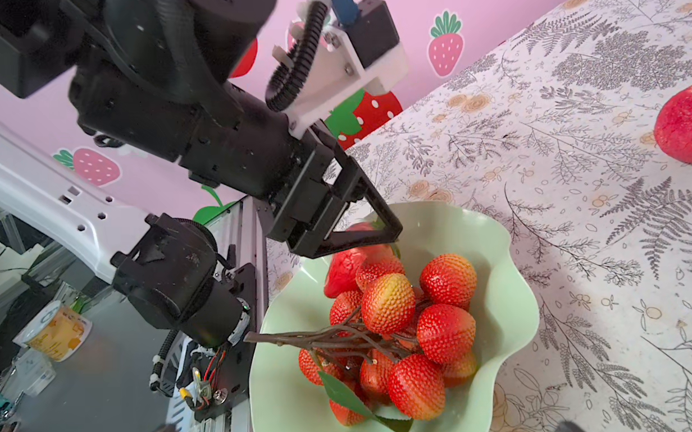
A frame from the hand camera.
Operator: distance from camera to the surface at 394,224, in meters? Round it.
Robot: About 0.24 meters from the camera.
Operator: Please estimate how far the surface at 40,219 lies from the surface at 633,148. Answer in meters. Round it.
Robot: It comes to 0.53 meters.
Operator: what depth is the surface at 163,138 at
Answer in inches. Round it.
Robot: Looks like 8 inches.
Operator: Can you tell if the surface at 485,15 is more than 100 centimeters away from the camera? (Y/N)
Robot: N
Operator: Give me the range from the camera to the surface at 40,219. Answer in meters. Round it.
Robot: Roughly 0.34 meters.
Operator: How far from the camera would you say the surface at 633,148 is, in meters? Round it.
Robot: 0.33 meters, roughly.
